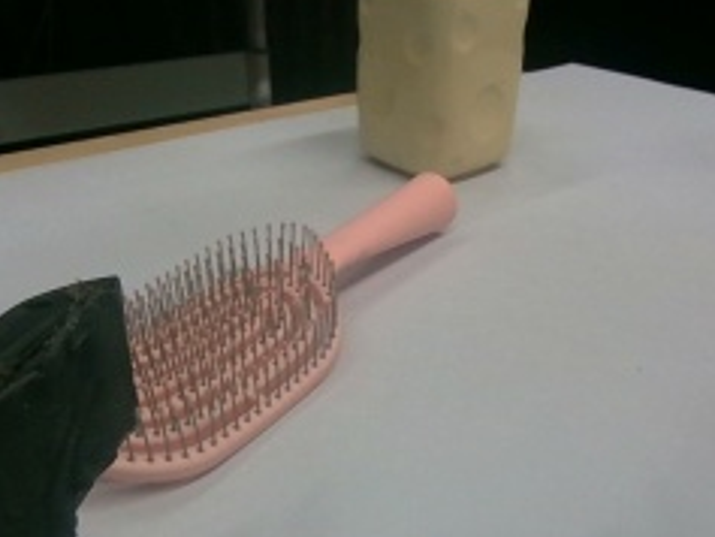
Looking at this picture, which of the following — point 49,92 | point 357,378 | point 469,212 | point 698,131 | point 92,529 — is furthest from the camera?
point 49,92

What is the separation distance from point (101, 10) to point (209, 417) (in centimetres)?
183.9

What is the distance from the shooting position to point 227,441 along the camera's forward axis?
204 mm

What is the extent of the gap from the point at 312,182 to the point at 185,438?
0.236m

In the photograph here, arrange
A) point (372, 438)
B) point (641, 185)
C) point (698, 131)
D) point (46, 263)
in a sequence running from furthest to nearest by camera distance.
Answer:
point (698, 131) → point (641, 185) → point (46, 263) → point (372, 438)

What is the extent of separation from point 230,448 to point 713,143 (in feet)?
1.451

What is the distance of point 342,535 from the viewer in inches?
7.06

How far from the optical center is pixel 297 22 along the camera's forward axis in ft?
7.692

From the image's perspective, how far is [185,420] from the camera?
0.202 meters

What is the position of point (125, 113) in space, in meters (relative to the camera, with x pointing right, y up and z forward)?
(-0.619, 0.416, 1.797)

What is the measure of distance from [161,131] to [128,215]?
0.221 m

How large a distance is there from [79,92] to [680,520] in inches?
70.82

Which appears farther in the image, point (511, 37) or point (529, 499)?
point (511, 37)

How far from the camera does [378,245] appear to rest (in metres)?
0.293

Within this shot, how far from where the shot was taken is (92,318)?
80 millimetres

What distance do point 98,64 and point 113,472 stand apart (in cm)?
185.8

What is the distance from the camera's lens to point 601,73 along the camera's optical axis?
67.3cm

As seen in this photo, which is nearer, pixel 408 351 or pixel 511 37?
pixel 408 351

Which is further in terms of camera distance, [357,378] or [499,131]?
[499,131]

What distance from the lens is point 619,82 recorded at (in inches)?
25.20

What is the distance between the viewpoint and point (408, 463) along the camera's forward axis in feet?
0.663

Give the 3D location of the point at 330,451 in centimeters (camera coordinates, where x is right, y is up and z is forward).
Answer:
(-0.8, -5.8, 20.7)

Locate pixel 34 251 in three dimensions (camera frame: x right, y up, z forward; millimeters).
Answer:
(-155, 8, 324)
